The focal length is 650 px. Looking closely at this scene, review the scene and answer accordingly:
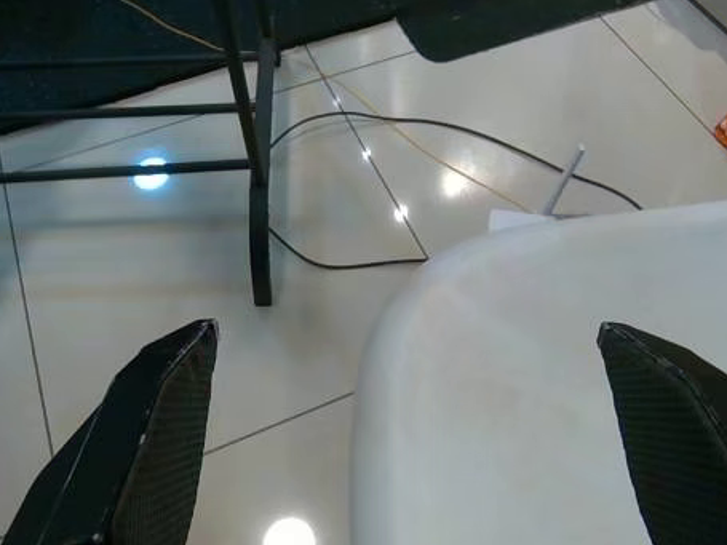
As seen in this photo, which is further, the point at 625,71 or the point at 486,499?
the point at 625,71

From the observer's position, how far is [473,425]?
460 millimetres

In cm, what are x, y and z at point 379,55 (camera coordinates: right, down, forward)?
(2.7, -36.7, 108.8)

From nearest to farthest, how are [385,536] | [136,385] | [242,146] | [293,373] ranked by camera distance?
[136,385] < [385,536] < [293,373] < [242,146]

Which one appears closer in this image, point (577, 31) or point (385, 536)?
point (385, 536)

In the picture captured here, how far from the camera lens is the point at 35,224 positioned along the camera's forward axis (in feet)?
3.112

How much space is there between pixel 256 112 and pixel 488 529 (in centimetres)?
61.9

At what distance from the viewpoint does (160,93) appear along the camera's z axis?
1.053 m

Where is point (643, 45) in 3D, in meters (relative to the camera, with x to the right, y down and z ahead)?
(0.472, -0.383, 1.088)

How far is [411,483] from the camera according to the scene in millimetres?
448

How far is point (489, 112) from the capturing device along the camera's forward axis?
40.64 inches

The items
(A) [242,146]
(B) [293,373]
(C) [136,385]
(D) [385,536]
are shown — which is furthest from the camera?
(A) [242,146]

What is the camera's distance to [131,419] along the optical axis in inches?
3.08

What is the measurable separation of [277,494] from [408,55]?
723 mm

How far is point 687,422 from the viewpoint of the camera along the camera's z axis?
0.085m

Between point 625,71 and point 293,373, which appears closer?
point 293,373

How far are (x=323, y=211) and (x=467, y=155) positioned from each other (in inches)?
9.43

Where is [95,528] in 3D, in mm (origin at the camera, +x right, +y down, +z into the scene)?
(-27, 26, 66)

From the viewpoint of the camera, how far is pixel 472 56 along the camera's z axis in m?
1.082

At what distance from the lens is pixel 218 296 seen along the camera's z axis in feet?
2.959

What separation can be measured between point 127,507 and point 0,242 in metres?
1.001

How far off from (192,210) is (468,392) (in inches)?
24.37

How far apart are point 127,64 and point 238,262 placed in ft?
1.158
